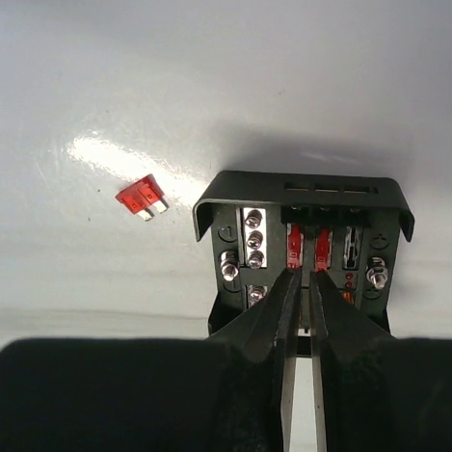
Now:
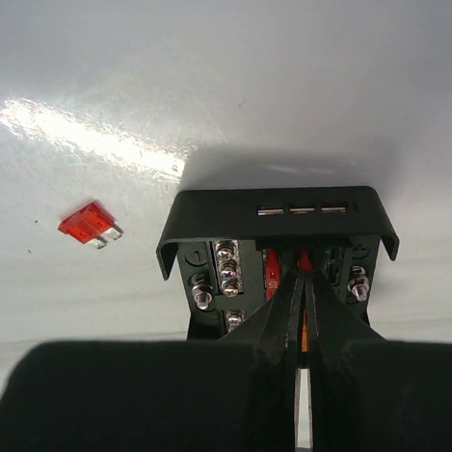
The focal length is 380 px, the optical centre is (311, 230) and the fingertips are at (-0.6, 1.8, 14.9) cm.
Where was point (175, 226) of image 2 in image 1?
[212, 190]
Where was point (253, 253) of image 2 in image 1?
[278, 225]
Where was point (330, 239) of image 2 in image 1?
[350, 217]
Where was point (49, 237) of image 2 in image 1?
[107, 206]
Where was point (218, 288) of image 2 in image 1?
[244, 261]
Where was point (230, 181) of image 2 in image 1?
[266, 165]
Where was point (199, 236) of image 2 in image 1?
[232, 199]
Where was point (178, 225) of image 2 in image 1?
[216, 190]
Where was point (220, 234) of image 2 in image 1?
[250, 199]
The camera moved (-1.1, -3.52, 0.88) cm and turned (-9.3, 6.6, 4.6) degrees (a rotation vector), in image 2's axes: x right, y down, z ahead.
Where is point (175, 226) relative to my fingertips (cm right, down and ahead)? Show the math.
Same point in image 1: (212, 190)
Lens distortion: small
With the camera's turn undone = (212, 190) rotated by (9.3, -6.6, -4.6) degrees = (154, 134)
Disparity in y = 134 − 226 = -92 px
Pixels from centre = 134 − 230 = -96 px
Depth = (focal length × move down − pixels from centre × move ahead) ÷ disparity = (380 × (-3.52) − (-96) × 0.88) ÷ (-92) = (-1337.6 − (-84.48)) ÷ (-92) = -1253.12 ÷ (-92) = 13.6 cm
Right of the camera = (x − centre x) × depth ÷ focal length = (175 − 311) × 13.6 ÷ 380 = -4.9 cm
Down from the camera = (y − centre y) × depth ÷ focal length = (226 − 230) × 13.6 ÷ 380 = -0.1 cm
From the fingertips = (right, down, depth) − fingertips = (-4.9, -0.1, 13.6) − (-0.6, 1.8, 14.9) = (-4.3, -1.9, -1.3) cm
Is that point where the fingertips would close? no
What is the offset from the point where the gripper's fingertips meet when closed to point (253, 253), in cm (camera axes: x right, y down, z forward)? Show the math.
Same point in image 1: (278, 225)
Lens distortion: small
With the camera's turn undone = (278, 225) rotated by (9.3, -6.6, -4.6) degrees = (230, 167)
Disparity in y = 167 − 253 = -86 px
Pixels from centre = 167 − 230 = -63 px
Depth = (focal length × move down − pixels from centre × move ahead) ÷ disparity = (380 × (-3.52) − (-63) × 0.88) ÷ (-86) = (-1337.6 − (-55.44)) ÷ (-86) = -1282.16 ÷ (-86) = 14.9 cm
Right of the camera = (x − centre x) × depth ÷ focal length = (253 − 311) × 14.9 ÷ 380 = -2.3 cm
Down from the camera = (y − centre y) × depth ÷ focal length = (253 − 230) × 14.9 ÷ 380 = 0.9 cm
From the fingertips = (right, down, depth) − fingertips = (-2.3, 0.9, 14.9) − (-0.6, 1.8, 14.9) = (-1.7, -0.9, 0.0) cm
Is that point where the fingertips would close? maybe
